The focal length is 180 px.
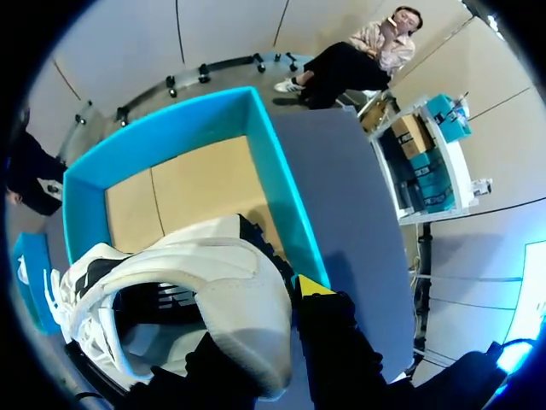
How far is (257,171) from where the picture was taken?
33.7 cm

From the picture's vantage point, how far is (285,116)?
15.06 inches

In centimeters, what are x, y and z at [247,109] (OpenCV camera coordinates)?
(-6.0, -16.2, 25.5)

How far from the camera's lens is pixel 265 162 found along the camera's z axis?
264 millimetres

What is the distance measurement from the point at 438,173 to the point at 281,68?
5.293ft

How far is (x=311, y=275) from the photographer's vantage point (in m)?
0.230

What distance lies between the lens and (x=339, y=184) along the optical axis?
388 mm

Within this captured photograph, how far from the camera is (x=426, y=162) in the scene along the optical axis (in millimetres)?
904

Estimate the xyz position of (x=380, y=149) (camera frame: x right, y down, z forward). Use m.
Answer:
(0.775, -0.498, 1.263)

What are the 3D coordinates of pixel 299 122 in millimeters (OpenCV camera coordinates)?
(35, -207, 390)

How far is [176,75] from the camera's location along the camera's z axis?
1.016m

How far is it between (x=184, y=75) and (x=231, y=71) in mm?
436

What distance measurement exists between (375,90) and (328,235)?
127.8 centimetres

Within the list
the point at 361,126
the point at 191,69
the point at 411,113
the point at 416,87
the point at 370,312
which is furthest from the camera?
the point at 416,87

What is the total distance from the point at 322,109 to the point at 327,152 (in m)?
0.134

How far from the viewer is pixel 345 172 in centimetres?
39.7

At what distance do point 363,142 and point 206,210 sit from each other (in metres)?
0.415

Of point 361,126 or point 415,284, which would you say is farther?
point 415,284

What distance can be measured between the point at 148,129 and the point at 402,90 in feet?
7.761

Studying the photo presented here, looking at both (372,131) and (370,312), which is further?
(372,131)

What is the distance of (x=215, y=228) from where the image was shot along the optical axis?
11.4 cm

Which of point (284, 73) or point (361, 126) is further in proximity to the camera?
point (284, 73)

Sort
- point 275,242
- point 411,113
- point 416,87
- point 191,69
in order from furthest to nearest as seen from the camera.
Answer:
point 416,87
point 191,69
point 411,113
point 275,242
